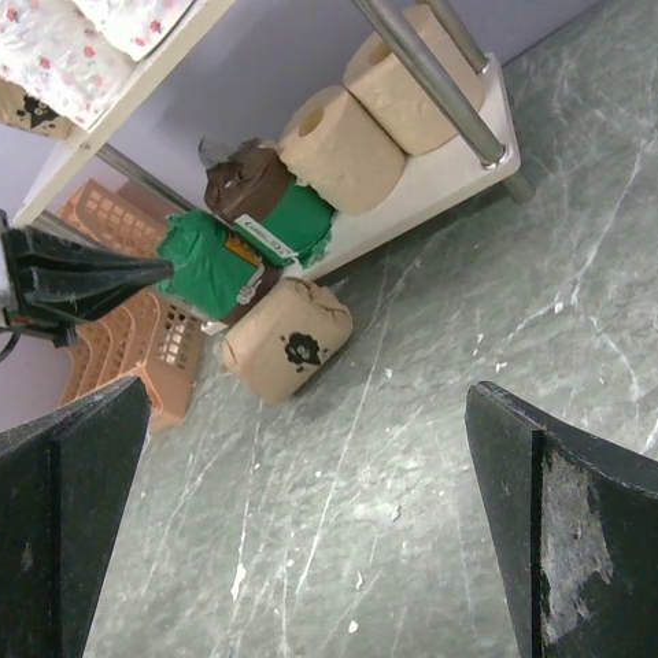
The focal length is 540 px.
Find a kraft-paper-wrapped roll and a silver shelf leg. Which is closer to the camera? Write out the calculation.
Kraft-paper-wrapped roll: pixel (333, 147), depth ≈ 58.3 cm
Silver shelf leg: pixel (403, 40), depth ≈ 43.6 cm
Depths: 43.6 < 58.3
Closer to the camera: silver shelf leg
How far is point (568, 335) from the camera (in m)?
0.460
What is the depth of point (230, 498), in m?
0.675
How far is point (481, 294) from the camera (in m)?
0.549
